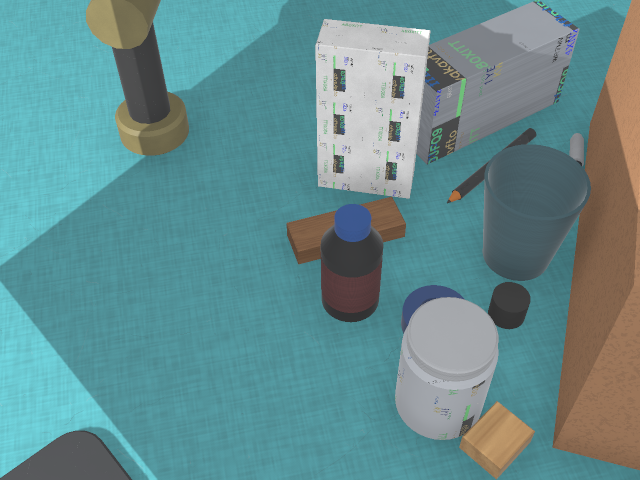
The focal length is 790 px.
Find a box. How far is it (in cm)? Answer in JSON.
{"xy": [369, 105], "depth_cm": 72.1}
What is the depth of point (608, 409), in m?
0.568
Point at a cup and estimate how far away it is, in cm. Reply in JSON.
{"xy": [532, 193], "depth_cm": 74.0}
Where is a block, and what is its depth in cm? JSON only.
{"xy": [496, 439], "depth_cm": 61.3}
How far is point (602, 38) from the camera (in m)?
0.973
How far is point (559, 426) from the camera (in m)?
0.620
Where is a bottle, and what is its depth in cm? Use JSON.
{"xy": [351, 265], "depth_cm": 64.9}
